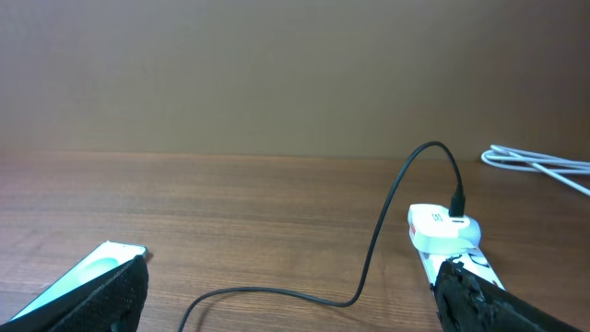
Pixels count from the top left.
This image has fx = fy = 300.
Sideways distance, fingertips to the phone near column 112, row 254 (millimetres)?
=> 224 millimetres left
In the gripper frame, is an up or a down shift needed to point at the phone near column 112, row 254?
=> down
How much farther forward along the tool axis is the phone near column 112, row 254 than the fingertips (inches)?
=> roughly 8.4 inches
